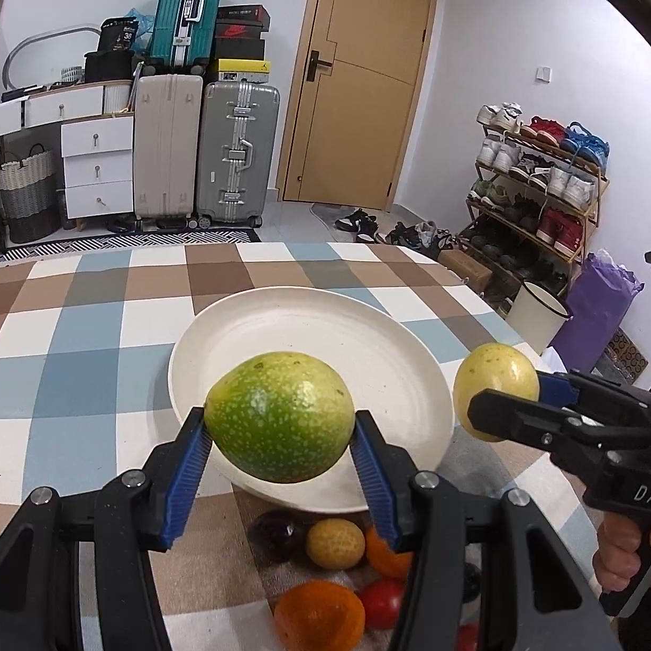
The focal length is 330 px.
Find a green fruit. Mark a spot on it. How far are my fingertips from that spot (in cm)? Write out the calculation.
Where the fingertips would meet: at (279, 416), depth ≈ 13.1 cm
Green fruit: at (278, 416), depth ≈ 10.6 cm
Ahead = object depth − fingertip depth = 10.6 − 13.1 = -2.5 cm
Right of the fingertips ≈ 0.0 cm
Down from the fingertips ≈ -0.7 cm
Distance = √(ahead² + right² + down²) = √((-2.5)² + 0.0² + (-0.7)²) = 2.6 cm
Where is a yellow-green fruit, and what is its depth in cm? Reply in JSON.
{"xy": [334, 540], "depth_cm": 14.7}
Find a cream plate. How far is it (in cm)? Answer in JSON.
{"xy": [390, 373], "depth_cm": 29.1}
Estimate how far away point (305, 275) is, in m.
0.417
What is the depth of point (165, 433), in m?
0.215
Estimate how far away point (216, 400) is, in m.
0.117
